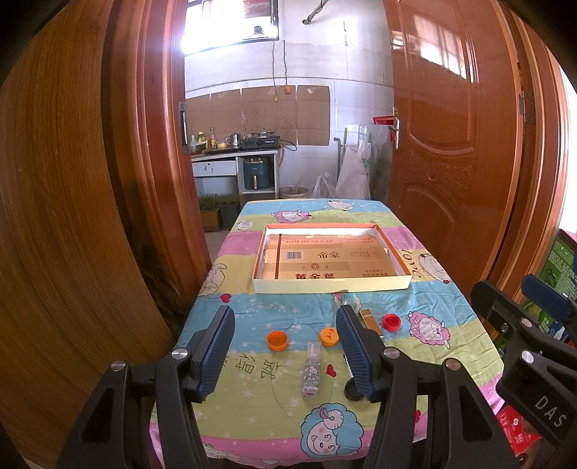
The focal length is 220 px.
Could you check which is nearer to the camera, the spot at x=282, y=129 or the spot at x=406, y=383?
spot at x=406, y=383
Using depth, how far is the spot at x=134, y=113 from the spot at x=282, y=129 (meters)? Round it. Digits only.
2.11
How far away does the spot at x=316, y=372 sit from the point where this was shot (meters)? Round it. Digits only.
0.24
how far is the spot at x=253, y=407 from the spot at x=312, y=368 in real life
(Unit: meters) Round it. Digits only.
0.09
